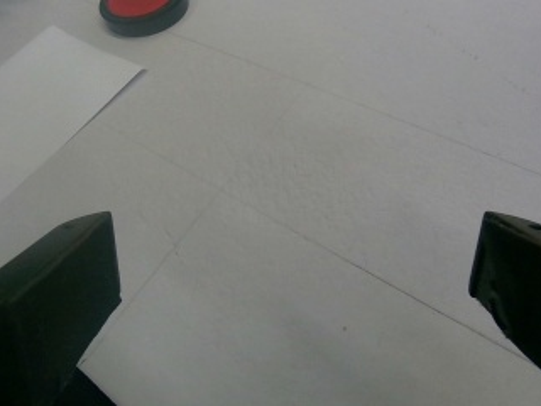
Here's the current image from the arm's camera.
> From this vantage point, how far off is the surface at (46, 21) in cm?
The surface at (46, 21) lies at roughly 29.7 cm from the camera.
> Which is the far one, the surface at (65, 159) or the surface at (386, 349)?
When the surface at (65, 159) and the surface at (386, 349) are compared by camera distance, the farther is the surface at (65, 159).
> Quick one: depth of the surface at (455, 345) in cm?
The surface at (455, 345) has a depth from the camera of 15.4 cm.
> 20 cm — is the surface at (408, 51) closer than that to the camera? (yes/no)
No.
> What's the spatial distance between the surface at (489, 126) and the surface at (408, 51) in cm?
Measured in 3D, the distance from the surface at (489, 126) to the surface at (408, 51) is 7.3 cm.
